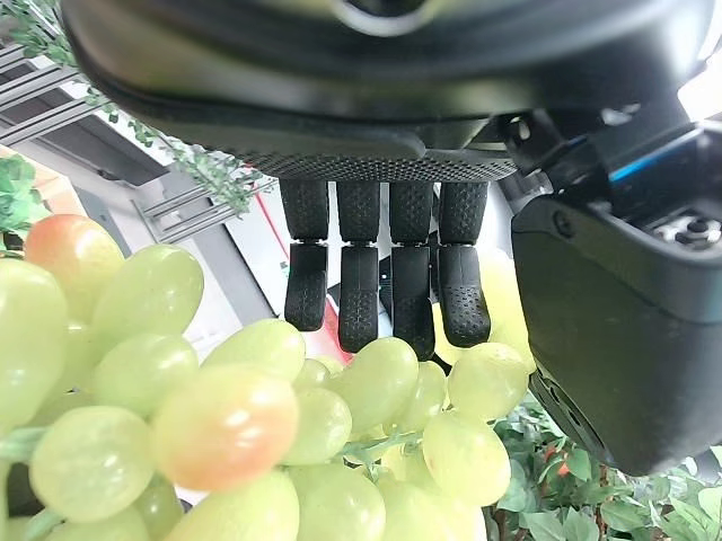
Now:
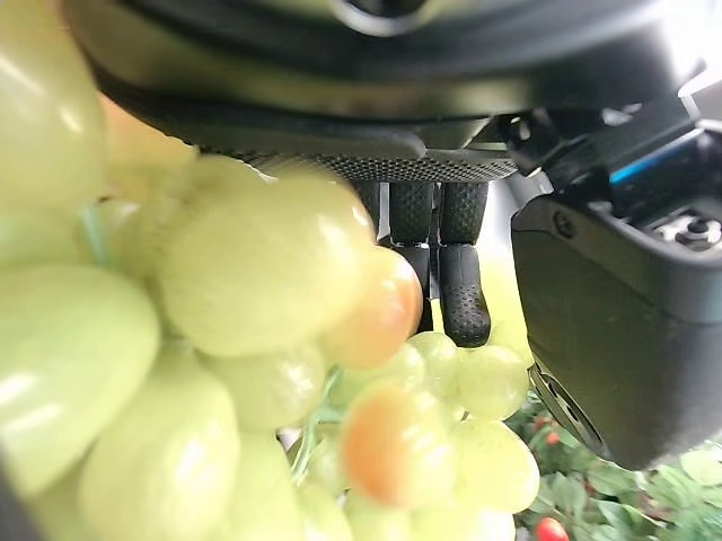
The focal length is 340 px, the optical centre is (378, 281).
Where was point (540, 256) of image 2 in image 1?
on the gripper
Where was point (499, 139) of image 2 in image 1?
on the gripper
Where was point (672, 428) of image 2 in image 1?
on the gripper
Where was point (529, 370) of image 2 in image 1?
on the gripper
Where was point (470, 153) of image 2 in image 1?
on the gripper
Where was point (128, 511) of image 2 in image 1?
out of view
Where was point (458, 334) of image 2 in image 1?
on the gripper
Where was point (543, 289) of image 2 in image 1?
on the gripper
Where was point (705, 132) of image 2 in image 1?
on the gripper
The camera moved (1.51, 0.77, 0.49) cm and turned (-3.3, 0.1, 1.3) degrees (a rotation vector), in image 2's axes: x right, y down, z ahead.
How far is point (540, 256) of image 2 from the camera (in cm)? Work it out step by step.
Same point in image 1: it moves with the camera, so can't triangulate
Depth by eye ~ 7.0 cm
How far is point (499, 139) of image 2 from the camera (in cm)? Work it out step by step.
Same point in image 1: it moves with the camera, so can't triangulate
Depth by eye ~ 6.7 cm
